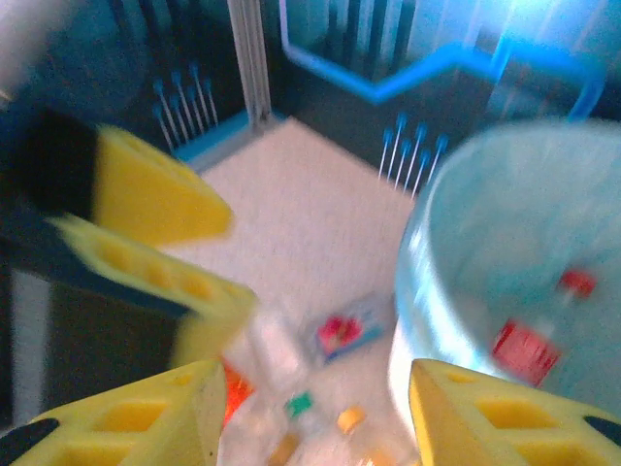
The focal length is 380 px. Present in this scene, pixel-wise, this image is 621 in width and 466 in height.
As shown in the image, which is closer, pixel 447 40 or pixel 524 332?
pixel 524 332

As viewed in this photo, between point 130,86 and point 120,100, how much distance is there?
2.7cm

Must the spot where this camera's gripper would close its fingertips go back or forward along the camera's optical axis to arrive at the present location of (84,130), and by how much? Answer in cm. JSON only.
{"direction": "forward", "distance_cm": 4.6}

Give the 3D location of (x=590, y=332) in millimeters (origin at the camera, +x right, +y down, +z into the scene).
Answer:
(268, 92, 362)

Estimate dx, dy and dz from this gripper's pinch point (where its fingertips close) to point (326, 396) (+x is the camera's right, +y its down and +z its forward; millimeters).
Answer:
(17, 163, 376)

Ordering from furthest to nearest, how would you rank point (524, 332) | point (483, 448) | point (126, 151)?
point (524, 332) > point (126, 151) > point (483, 448)

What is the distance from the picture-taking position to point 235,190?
0.675m

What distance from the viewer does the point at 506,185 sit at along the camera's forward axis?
13.05 inches

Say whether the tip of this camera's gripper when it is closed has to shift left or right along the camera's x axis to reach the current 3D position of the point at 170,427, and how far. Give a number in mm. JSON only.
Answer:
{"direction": "left", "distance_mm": 24}

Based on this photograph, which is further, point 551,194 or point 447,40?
point 447,40

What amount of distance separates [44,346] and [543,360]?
0.419 m

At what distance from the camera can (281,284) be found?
563 mm

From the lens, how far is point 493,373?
0.626 ft

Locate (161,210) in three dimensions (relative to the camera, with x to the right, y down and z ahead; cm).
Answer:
(-6.5, -1.2, 16.4)

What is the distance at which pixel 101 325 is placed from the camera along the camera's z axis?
8.6 centimetres

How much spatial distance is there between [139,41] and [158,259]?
61.4 centimetres

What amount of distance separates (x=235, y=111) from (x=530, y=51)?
0.571 m

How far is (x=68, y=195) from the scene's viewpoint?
0.487ft

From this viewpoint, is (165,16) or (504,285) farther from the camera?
(165,16)

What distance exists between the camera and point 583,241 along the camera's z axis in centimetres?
35.7

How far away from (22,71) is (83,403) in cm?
60.6

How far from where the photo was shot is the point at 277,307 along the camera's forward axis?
1.774ft

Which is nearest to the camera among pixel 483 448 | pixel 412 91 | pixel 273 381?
pixel 483 448

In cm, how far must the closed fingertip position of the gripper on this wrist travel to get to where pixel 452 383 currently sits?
3.3

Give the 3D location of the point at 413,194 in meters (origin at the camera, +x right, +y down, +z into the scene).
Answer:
(0.178, -0.074, 0.663)

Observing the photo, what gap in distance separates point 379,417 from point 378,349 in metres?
0.085

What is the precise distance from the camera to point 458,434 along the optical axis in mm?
65
